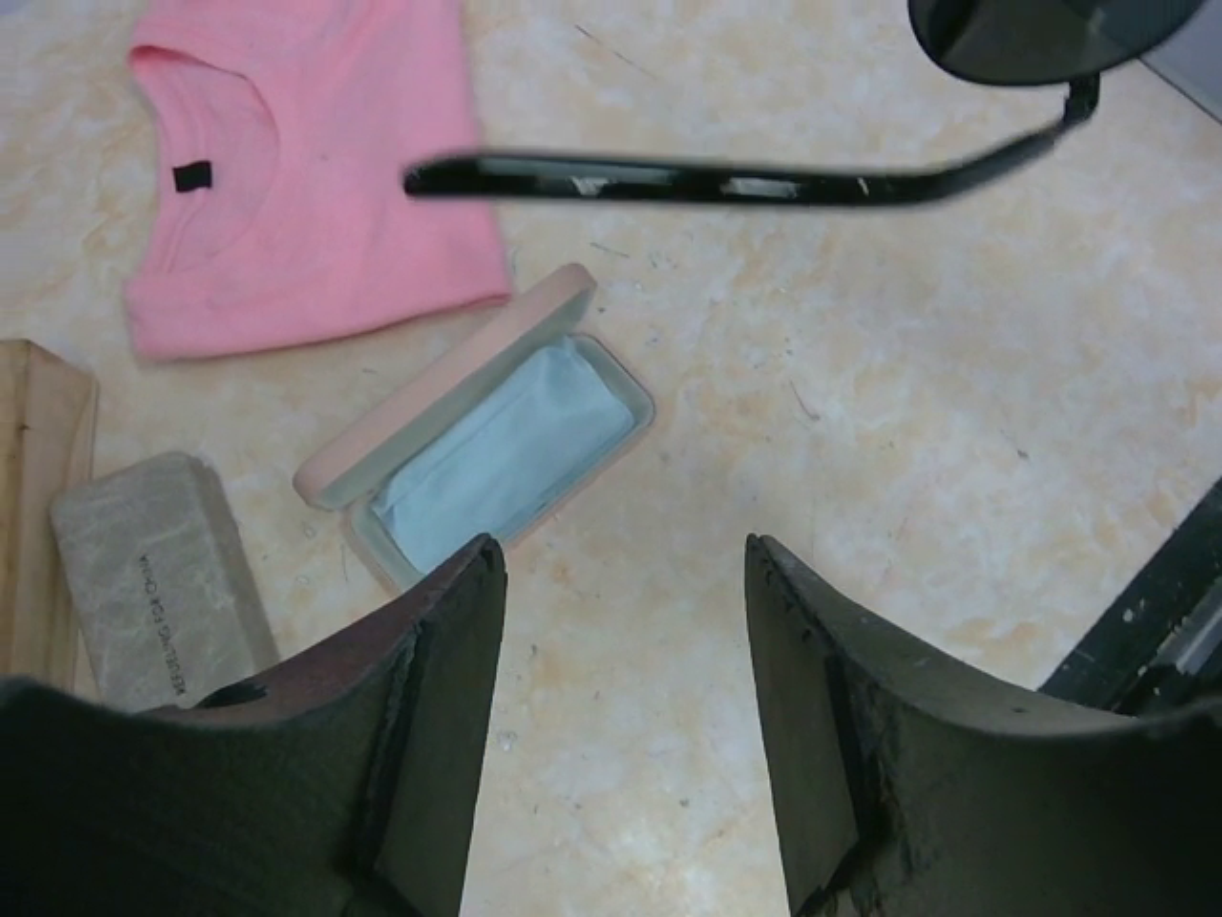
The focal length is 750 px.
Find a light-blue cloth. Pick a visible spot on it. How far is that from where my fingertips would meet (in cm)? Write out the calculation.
Where the fingertips would meet: at (625, 555), depth ≈ 14.9 cm
Light-blue cloth: at (554, 419), depth ≈ 39.5 cm
Forward = object depth - fingertip depth = 39.5 - 14.9 = 24.6 cm
Right of the fingertips ≈ -3.6 cm
Down from the fingertips ≈ -4.0 cm
Total distance = √(forward² + right² + down²) = √(24.6² + (-3.6)² + (-4.0)²) = 25.2 cm
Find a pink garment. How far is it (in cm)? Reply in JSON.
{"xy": [308, 100], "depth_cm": 43.0}
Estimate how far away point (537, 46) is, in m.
0.476
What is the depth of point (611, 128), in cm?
46.1
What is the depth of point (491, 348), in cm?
32.4
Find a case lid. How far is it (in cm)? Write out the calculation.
Location: (358, 459)
Edges: (305, 501), (591, 275)
Size in the image = √((591 - 305)² + (501 - 275)²) = 365 px
Real size ≈ 15.9 cm
Depth = focal length · real size / size in the image = 750 · 15.9 / 365 = 32.7 cm
